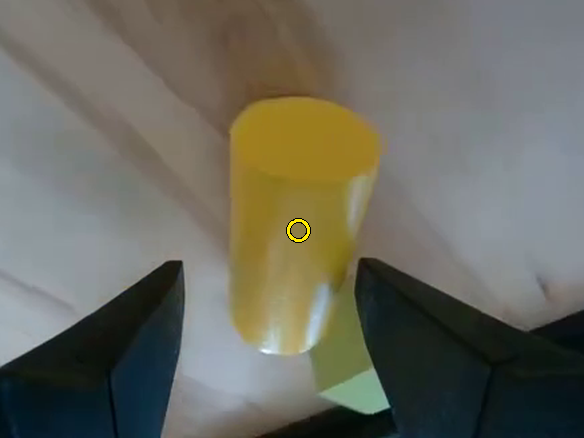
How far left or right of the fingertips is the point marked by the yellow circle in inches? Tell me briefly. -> From here, 0.1 inches right.
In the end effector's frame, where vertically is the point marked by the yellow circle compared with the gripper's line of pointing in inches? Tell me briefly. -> Just 0.9 inches up.
